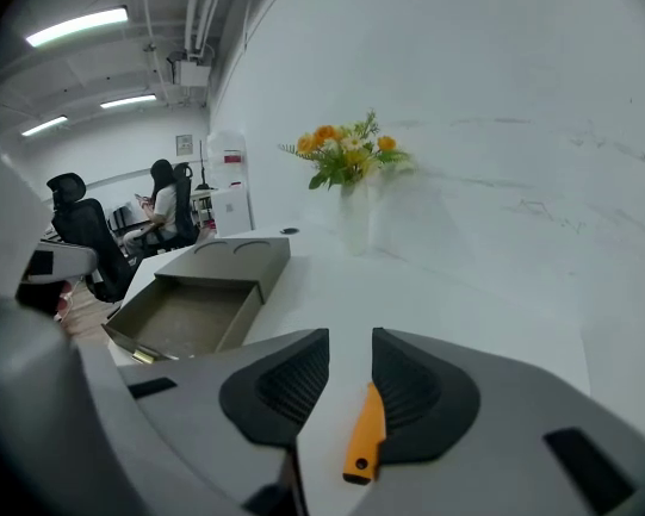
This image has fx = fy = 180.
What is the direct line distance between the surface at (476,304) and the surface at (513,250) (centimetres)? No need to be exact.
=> 11 cm.
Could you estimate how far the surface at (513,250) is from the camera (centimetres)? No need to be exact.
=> 20 cm.
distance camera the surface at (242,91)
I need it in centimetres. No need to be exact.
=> 111 cm.
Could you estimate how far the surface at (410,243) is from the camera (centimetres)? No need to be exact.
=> 37 cm.
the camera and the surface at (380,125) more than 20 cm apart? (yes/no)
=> Yes.
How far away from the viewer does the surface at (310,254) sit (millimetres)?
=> 462 mm.
